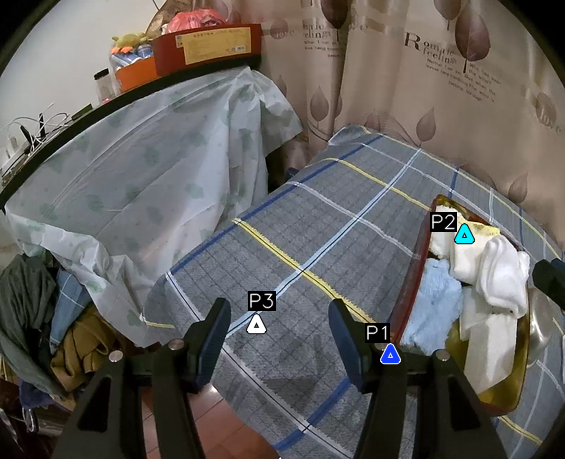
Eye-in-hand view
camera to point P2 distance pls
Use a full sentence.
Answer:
Judging by eye, point P2 is 16.6 centimetres from the camera.
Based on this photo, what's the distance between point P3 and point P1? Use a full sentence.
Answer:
Point P3 and point P1 sit about 13.4 centimetres from each other.
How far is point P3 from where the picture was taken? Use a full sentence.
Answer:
The distance from the camera to point P3 is 18.2 centimetres.
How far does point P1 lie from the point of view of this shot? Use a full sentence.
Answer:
Along the camera's viewing axis, point P1 is 6.7 centimetres out.
